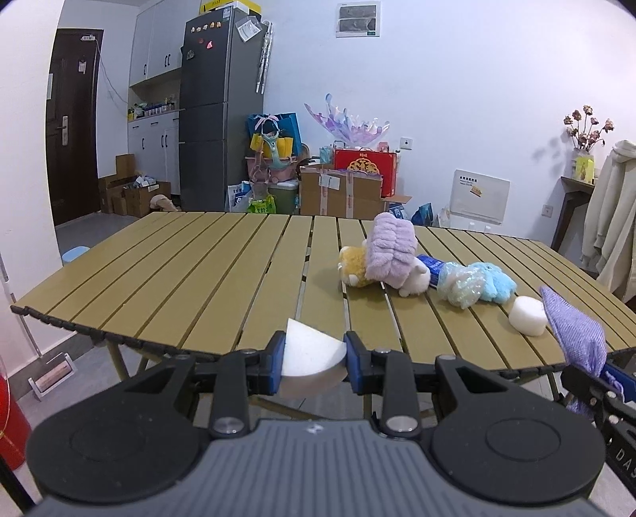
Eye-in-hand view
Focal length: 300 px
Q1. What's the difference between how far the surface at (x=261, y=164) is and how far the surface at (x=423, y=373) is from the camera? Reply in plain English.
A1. The additional distance from the camera to the surface at (x=261, y=164), beyond the surface at (x=423, y=373), is 2.01 m.

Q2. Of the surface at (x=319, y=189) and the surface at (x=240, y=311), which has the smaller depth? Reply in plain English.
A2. Between the surface at (x=319, y=189) and the surface at (x=240, y=311), the one closer to the camera is the surface at (x=240, y=311).

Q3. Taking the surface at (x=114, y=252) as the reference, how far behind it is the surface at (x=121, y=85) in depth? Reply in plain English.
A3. Along the optical axis, the surface at (x=121, y=85) lies beyond the surface at (x=114, y=252) by 1.86 m.

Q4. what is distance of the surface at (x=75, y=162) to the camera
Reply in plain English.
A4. The surface at (x=75, y=162) appears at a camera distance of 2.18 m.

